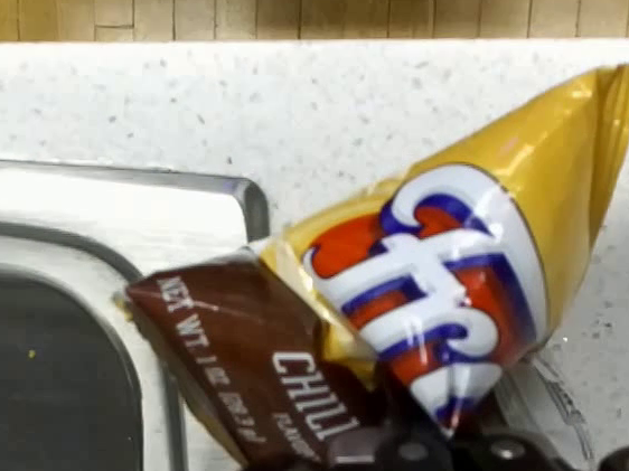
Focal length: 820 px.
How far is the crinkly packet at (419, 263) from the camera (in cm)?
14.5
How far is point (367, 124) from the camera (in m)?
0.25
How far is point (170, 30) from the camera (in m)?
1.13
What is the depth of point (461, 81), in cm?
24.5
